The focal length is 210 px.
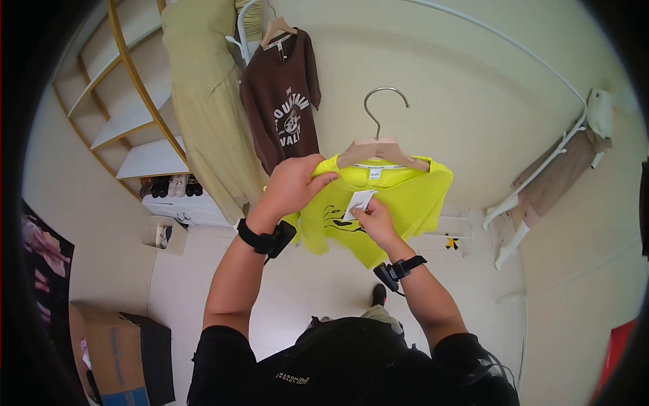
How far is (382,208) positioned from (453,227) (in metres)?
1.411

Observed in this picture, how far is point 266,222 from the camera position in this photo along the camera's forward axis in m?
0.303

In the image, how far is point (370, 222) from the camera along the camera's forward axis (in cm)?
42.7

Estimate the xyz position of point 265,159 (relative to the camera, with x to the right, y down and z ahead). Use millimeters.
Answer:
(-221, -152, 592)

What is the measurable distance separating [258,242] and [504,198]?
1.834 m

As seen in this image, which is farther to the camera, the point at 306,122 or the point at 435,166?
the point at 306,122

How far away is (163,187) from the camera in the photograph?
3.776 feet

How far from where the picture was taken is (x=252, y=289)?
0.320 m

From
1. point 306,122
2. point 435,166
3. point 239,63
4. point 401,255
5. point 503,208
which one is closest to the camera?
point 435,166

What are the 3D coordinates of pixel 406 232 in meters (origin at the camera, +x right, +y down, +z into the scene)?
(0.192, 0.066, 0.574)

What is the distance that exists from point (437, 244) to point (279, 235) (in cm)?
149.2

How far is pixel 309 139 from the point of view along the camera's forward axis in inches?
33.76

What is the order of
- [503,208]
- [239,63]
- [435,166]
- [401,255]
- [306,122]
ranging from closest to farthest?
1. [435,166]
2. [401,255]
3. [239,63]
4. [306,122]
5. [503,208]

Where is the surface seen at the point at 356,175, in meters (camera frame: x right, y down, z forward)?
(0.031, -0.061, 0.368)

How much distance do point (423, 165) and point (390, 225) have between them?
0.150 meters

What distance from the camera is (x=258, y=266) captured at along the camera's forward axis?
12.70 inches

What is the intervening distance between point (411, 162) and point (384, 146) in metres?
0.071

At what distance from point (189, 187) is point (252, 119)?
109.6 centimetres

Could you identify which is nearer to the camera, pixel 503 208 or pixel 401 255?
pixel 401 255

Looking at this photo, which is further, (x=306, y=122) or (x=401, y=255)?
(x=306, y=122)

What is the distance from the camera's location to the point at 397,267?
16.23 inches

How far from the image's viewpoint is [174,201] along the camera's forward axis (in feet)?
3.869

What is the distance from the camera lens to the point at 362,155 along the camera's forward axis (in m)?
0.299
